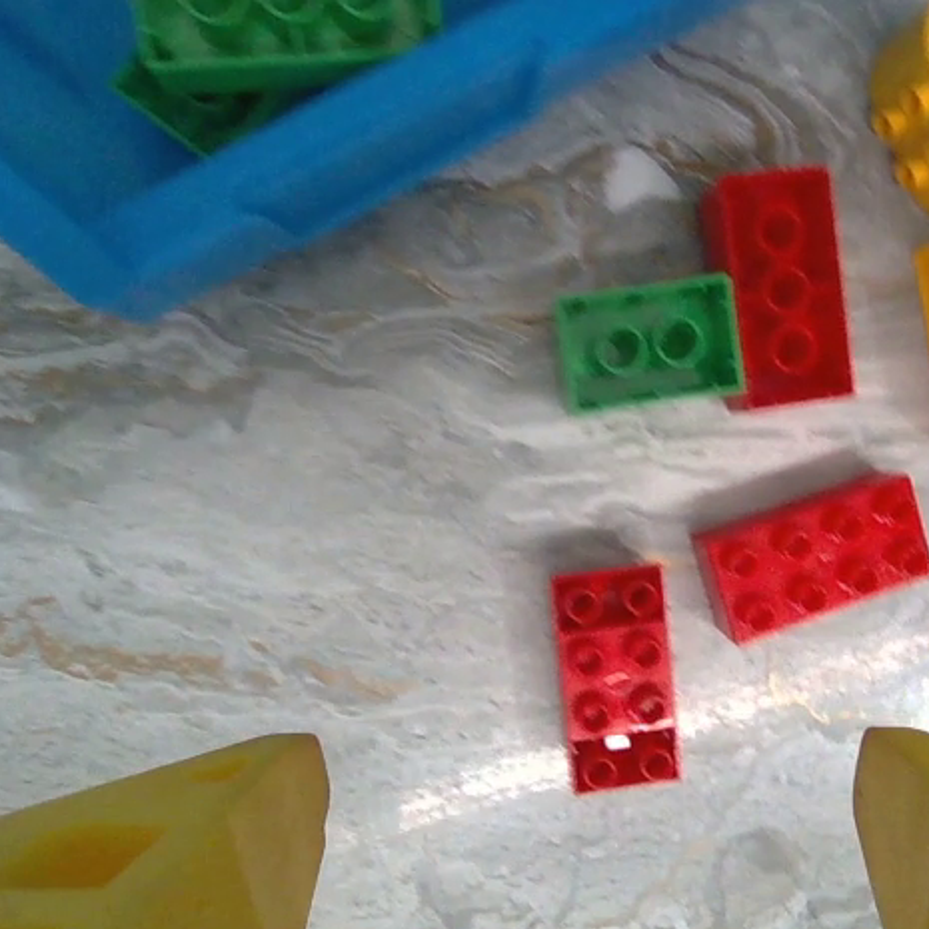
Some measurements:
Question: Need to move the gripper toward the blue tray at <228, 178> — which way sideways should it go?
Answer: left

Question: in this photo, which way does the red brick at <782, 286> have to slide to end up at the blue tray at <228, 178>: right or left?
Answer: left

